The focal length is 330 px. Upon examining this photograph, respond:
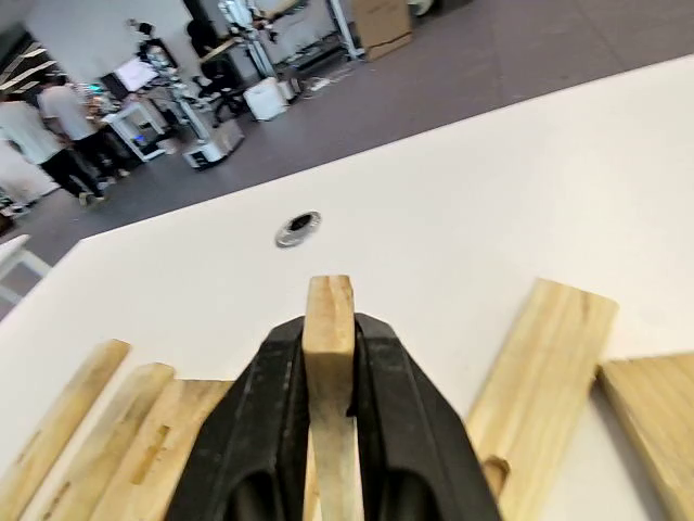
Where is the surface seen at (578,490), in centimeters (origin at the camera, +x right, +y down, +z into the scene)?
(9.6, 8.0, 13.2)

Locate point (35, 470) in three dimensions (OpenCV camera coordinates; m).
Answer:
(-0.255, 0.150, 0.268)

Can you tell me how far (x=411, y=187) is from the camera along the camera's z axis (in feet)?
1.05

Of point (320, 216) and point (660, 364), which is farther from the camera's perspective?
point (320, 216)

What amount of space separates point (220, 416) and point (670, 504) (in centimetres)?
15.6

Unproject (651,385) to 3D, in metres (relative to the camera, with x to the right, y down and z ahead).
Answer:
(0.128, 0.039, 0.135)

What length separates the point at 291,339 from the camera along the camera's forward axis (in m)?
0.08

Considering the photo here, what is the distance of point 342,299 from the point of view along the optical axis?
9.0 centimetres

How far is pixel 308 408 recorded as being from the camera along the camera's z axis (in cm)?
8.0

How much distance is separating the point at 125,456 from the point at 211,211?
1.289ft

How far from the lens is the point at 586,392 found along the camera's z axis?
0.466ft

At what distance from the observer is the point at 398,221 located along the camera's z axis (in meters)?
0.30

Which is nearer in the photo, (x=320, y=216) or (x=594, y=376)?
(x=594, y=376)

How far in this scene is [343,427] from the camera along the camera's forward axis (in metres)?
0.09

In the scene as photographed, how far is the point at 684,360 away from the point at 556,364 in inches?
1.86

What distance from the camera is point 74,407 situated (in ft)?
0.99

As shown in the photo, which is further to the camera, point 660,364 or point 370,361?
point 660,364

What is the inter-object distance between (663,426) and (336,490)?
12.7 cm

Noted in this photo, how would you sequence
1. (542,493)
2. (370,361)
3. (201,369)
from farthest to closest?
(201,369), (542,493), (370,361)

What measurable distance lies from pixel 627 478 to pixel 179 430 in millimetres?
232

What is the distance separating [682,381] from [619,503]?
0.179ft

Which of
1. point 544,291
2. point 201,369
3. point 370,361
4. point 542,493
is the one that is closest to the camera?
point 370,361

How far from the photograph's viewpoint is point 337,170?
415 mm
